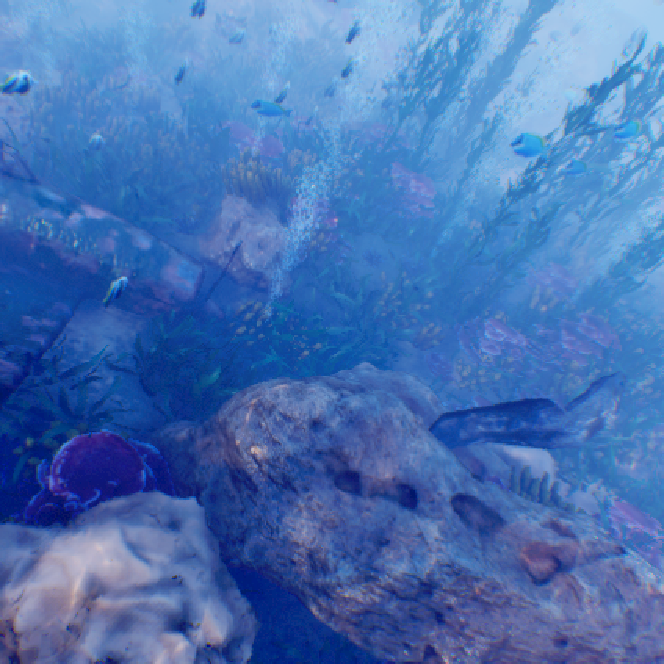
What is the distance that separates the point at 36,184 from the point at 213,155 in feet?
21.9

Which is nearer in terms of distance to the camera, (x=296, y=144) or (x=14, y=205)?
(x=14, y=205)

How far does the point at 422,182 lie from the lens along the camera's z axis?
14023 mm

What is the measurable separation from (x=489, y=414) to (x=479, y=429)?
29 cm

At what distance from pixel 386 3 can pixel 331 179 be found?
17.7 meters

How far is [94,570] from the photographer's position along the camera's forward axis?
3875mm

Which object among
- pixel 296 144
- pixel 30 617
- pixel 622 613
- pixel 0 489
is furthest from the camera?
pixel 296 144

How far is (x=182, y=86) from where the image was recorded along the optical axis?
15.9 meters

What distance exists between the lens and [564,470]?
33.7ft

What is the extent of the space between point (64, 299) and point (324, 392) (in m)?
4.60

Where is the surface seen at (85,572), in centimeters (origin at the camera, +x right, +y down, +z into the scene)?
(-206, 201, 388)

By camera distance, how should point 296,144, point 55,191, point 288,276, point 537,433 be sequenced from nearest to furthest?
point 537,433, point 55,191, point 288,276, point 296,144

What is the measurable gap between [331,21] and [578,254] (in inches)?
567

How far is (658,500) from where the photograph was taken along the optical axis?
990 cm

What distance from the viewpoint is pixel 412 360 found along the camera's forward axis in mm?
11816

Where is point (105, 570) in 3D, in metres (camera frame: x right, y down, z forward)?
(-1.87, 1.98, 3.86)

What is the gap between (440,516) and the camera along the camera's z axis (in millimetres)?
5843

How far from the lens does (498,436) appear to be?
745cm

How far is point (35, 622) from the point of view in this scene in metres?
3.60

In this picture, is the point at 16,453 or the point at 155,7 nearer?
the point at 16,453

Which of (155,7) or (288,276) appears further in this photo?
(155,7)

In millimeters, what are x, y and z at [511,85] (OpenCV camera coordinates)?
(9059, -12675, 27871)

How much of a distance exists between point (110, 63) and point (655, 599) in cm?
1911
